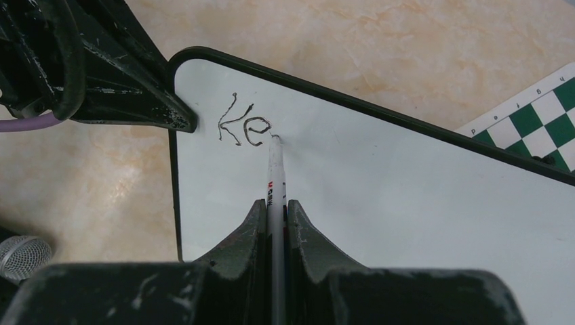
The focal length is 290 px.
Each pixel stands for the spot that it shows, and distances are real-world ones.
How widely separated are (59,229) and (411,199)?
435 mm

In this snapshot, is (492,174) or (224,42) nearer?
(492,174)

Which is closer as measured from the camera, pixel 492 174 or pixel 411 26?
pixel 492 174

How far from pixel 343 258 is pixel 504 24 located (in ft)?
1.638

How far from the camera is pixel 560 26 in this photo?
413 mm

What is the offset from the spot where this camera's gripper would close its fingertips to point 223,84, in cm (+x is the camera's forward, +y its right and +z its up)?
(2.2, -3.4, 6.7)

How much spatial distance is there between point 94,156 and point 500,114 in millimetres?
561

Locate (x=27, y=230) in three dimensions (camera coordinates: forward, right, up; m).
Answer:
(0.384, -0.345, -0.088)

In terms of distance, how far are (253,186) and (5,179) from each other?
0.385 meters

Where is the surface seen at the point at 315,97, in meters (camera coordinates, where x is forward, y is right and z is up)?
(0.163, 0.015, 0.037)

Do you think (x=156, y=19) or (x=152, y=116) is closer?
(x=152, y=116)

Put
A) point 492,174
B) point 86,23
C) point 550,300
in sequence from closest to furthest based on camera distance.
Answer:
point 86,23 < point 492,174 < point 550,300

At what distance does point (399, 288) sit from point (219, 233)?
26.8cm

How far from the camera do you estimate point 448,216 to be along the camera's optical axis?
20.0 cm

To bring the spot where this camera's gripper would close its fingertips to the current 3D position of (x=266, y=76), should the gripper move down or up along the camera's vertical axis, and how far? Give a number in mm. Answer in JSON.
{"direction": "up", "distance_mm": 69}

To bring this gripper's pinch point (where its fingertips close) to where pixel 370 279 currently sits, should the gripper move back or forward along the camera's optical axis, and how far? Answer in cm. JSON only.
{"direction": "back", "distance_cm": 11.6}

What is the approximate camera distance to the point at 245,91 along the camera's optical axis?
0.559 ft

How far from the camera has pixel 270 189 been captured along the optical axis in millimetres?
149

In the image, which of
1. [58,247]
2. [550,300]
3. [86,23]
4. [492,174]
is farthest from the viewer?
[58,247]

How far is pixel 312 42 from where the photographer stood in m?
0.402

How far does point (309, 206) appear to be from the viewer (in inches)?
8.90

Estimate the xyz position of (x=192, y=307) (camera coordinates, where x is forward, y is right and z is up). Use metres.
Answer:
(0.030, -0.010, -0.015)

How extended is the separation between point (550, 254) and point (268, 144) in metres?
0.211

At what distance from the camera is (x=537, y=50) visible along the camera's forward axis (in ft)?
1.349

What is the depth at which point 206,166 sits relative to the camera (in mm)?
224

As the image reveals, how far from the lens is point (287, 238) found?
93mm

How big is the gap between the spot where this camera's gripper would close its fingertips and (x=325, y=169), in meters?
0.058
